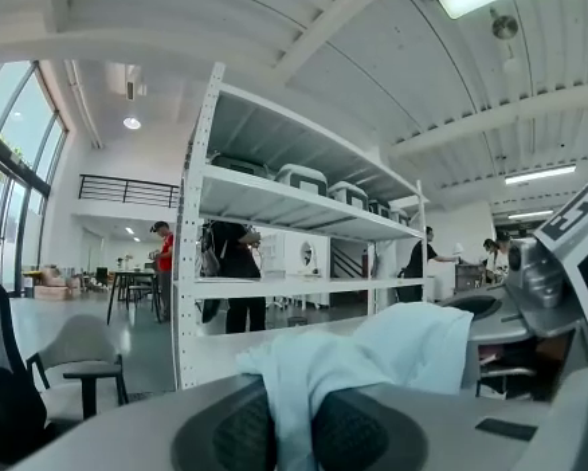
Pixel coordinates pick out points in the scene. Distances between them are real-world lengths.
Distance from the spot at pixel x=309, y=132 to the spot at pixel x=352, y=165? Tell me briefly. That's roughly 0.49 meters.
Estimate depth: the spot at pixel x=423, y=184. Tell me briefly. That's 3.67 meters.
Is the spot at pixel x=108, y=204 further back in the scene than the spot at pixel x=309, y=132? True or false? True.
